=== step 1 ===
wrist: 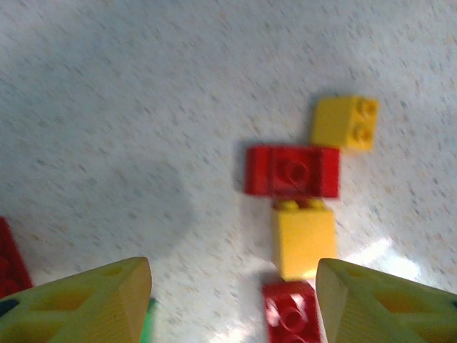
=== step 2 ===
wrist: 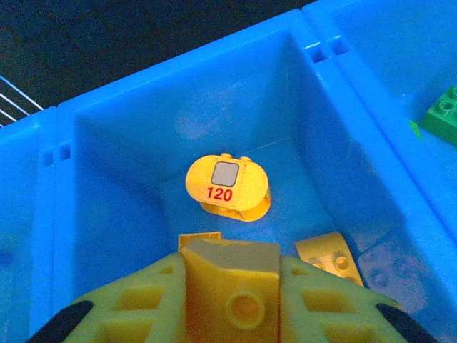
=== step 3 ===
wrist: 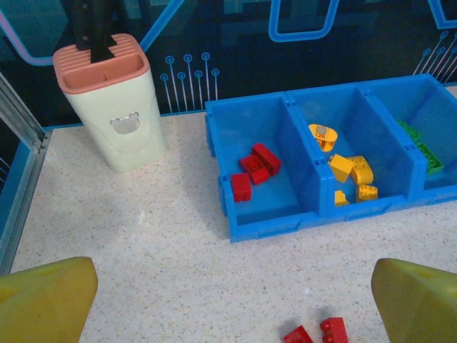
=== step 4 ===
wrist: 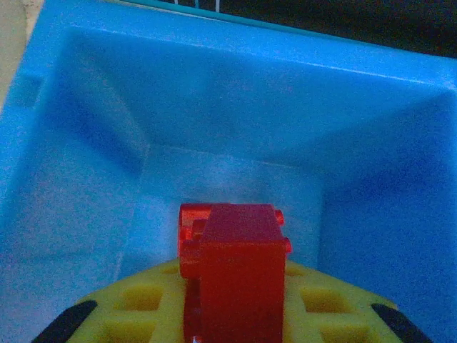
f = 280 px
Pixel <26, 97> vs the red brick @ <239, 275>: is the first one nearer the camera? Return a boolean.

False

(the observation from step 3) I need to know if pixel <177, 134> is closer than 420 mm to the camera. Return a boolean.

False

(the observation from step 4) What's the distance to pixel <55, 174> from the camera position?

Relative to the camera, pixel <55, 174> sits at a depth of 101 mm.

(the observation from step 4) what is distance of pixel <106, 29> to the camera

Pixel <106, 29> sits 91 mm from the camera.

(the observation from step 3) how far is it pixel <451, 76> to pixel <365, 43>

The distance from pixel <451, 76> to pixel <365, 43> is 306 mm.

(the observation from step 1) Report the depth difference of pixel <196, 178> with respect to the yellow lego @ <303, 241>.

Pixel <196, 178> sits deeper in the scene than the yellow lego @ <303, 241>, by 29 mm.

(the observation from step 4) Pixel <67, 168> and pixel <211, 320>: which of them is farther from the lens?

Of pixel <67, 168> and pixel <211, 320>, the more distant from the viewpoint is pixel <67, 168>.

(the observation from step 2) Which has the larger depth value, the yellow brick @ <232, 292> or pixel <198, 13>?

Of the yellow brick @ <232, 292> and pixel <198, 13>, the camera is farther from pixel <198, 13>.

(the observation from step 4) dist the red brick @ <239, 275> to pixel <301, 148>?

The red brick @ <239, 275> and pixel <301, 148> are 110 mm apart.

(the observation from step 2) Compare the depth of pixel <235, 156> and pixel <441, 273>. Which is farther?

Seen from the camera, of pixel <235, 156> and pixel <441, 273> the further one is pixel <235, 156>.

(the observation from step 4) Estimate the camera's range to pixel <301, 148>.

Pixel <301, 148> is at a depth of 157 mm.

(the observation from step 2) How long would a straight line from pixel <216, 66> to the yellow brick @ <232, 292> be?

The distance of pixel <216, 66> from the yellow brick @ <232, 292> is about 125 mm.

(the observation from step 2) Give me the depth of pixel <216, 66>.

Measured from the camera, pixel <216, 66> is 157 mm away.

